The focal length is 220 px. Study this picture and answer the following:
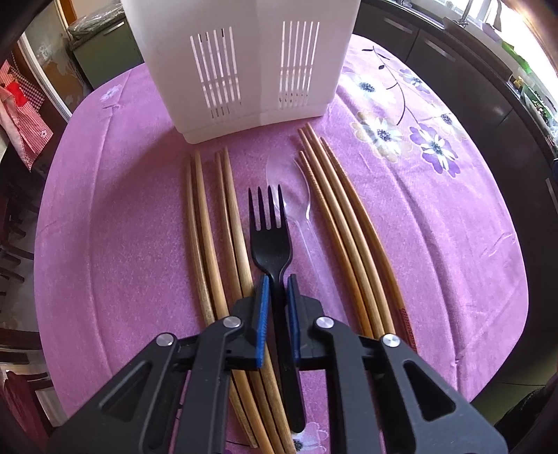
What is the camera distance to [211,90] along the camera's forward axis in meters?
0.12

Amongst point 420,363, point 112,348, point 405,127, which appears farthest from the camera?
point 405,127

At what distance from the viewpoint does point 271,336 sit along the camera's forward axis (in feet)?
0.39

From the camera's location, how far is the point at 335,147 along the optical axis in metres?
0.17

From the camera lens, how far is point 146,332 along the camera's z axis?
0.12 metres

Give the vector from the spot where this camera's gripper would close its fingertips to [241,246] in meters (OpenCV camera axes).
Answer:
(-0.022, -0.024, 0.003)

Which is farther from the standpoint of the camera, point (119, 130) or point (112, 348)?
point (119, 130)

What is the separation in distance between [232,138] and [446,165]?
21.6 cm

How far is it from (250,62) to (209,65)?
0.03 metres

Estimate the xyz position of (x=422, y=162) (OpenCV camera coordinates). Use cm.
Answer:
(14.0, -6.4, 16.4)

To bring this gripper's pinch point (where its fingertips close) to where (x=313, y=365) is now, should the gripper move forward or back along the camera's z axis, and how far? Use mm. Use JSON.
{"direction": "back", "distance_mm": 66}

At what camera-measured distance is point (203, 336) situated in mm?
69

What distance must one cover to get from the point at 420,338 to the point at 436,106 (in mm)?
295

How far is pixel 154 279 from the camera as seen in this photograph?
0.13 meters

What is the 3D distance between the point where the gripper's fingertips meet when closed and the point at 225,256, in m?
0.04

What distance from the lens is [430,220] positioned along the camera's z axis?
0.475ft

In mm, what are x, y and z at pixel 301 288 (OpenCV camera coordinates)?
(15, 37, 128)

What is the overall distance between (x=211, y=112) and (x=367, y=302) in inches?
6.72

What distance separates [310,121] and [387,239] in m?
0.12

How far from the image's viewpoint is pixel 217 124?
0.15 m

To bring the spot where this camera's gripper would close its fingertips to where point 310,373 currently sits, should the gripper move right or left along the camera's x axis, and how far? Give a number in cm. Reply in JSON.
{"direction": "right", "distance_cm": 2.1}

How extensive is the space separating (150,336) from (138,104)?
253mm

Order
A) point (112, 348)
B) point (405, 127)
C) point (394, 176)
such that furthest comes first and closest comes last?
1. point (405, 127)
2. point (394, 176)
3. point (112, 348)

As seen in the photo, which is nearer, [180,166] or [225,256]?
[225,256]

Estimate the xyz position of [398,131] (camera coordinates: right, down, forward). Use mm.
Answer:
(124, -99, 176)

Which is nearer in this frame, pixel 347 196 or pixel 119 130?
pixel 347 196

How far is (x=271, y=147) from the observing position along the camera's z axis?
163mm
